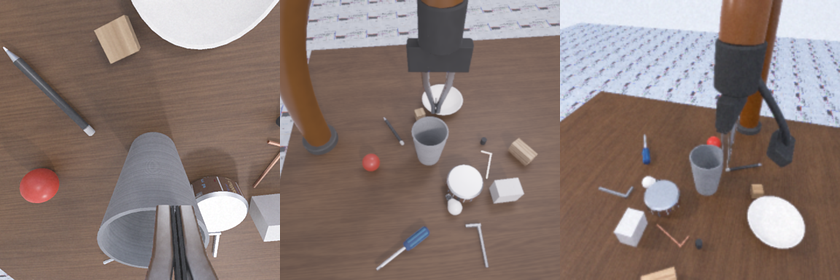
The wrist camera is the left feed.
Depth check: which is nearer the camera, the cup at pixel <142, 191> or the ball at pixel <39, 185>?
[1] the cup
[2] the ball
1
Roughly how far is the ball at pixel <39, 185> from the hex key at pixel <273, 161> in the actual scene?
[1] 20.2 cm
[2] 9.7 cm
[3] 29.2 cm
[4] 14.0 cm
3
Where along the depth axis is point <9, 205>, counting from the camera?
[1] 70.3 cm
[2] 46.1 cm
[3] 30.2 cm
3
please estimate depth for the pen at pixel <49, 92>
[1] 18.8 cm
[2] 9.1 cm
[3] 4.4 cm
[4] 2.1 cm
1
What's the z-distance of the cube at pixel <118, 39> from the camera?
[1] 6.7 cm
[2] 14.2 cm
2
